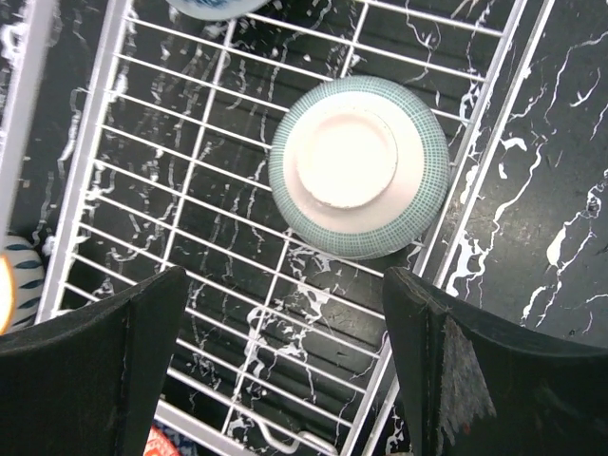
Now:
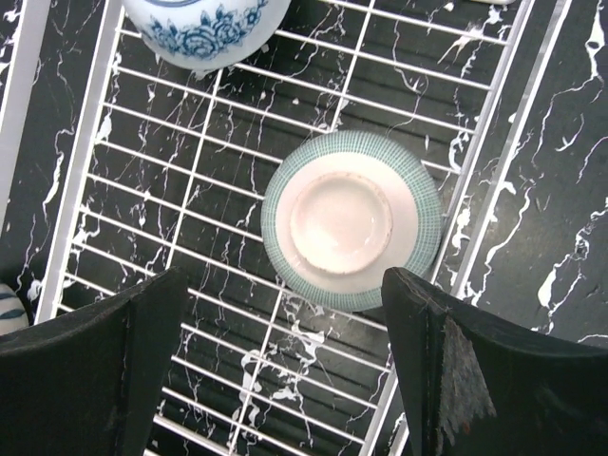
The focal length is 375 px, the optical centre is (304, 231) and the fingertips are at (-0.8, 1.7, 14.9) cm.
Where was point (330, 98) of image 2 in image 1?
[341, 54]
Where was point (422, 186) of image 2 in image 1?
[429, 127]
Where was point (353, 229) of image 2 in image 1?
[359, 163]
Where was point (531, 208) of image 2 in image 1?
[542, 165]
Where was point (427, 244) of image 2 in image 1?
[432, 185]
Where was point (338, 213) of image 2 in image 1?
[344, 148]
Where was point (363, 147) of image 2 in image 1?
[371, 87]
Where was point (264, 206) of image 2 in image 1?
[272, 149]
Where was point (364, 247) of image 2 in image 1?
[369, 181]
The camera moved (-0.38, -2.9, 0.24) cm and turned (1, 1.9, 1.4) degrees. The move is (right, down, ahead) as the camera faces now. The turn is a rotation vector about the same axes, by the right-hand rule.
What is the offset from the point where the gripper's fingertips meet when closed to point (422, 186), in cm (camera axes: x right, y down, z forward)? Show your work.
Match in image 1: (429, 127)
Lens distortion: small
Corrected for the turn = (429, 127) rotated by (-1, -1.9, -1.4) degrees = (412, 132)
Shift in y = 132 - 186 = -54 px
Pixels from centre = 132 - 231 = -99 px
Depth = (focal length · move down - pixels from centre · move ahead) / shift = (375 · (-2.9) - (-99) · 0.24) / (-54) = (-1087.5 - (-23.76)) / (-54) = -1063.74 / (-54) = 19.7 cm
Right of the camera = (x - centre x) · depth / focal length = (422 - 304) · 19.7 / 375 = 6.2 cm
Down from the camera = (y - centre y) · depth / focal length = (186 - 231) · 19.7 / 375 = -2.4 cm
Offset = (right, down, depth) - fingertips = (6.2, -2.4, 19.7) - (-0.8, 1.7, 14.9) = (7.0, -4.1, 4.8) cm
Between the fingers? no
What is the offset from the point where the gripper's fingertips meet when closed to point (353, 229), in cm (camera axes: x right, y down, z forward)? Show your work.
Match in image 1: (359, 163)
Lens distortion: small
Corrected for the turn = (359, 163) rotated by (-1, -1.9, -1.4) degrees = (345, 169)
Shift in y = 169 - 229 = -60 px
Pixels from centre = 169 - 231 = -62 px
Depth = (focal length · move down - pixels from centre · move ahead) / shift = (375 · (-2.9) - (-62) · 0.24) / (-60) = (-1087.5 - (-14.88)) / (-60) = -1072.62 / (-60) = 17.9 cm
Right of the camera = (x - centre x) · depth / focal length = (353 - 304) · 17.9 / 375 = 2.3 cm
Down from the camera = (y - centre y) · depth / focal length = (229 - 231) · 17.9 / 375 = -0.1 cm
Offset = (right, down, depth) - fingertips = (2.3, -0.1, 17.9) - (-0.8, 1.7, 14.9) = (3.1, -1.8, 3.0) cm
Between the fingers? no
